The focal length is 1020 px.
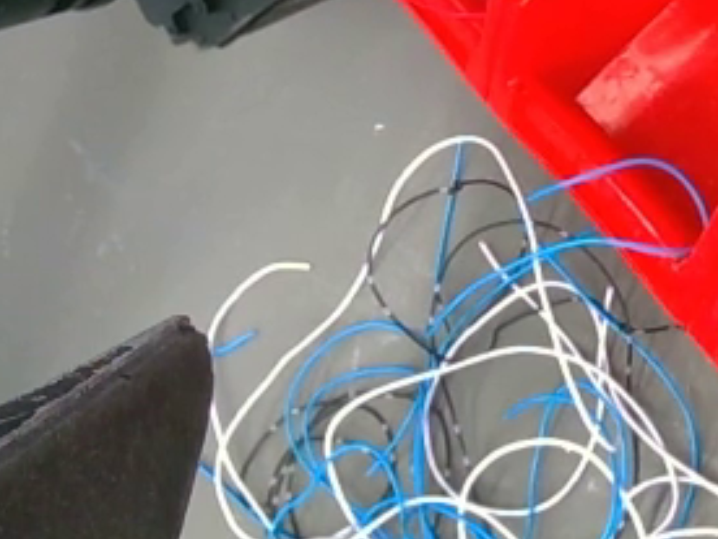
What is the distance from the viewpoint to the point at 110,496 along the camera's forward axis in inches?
4.74

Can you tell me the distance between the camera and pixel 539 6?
35.5 cm

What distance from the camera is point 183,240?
1.699ft

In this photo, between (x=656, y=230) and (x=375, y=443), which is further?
(x=375, y=443)

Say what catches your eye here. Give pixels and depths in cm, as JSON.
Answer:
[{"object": "red tray", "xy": [568, 123], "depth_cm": 37.7}]

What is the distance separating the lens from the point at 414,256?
0.45 meters

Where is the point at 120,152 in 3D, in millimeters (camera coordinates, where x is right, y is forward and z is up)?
(-120, 549, 61)

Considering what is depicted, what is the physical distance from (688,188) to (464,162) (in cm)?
10.6

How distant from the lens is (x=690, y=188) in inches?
14.55

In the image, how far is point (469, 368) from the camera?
425 mm

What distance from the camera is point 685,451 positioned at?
0.37 meters

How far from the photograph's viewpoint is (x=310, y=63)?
1.623 feet

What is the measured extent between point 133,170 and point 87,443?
0.44 meters

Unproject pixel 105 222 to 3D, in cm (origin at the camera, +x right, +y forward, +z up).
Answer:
(-12.6, 54.7, 2.5)

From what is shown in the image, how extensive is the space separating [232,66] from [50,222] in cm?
13.2

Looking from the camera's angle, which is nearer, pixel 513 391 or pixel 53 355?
pixel 513 391

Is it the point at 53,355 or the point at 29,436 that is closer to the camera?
the point at 29,436

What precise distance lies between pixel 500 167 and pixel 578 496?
0.14m
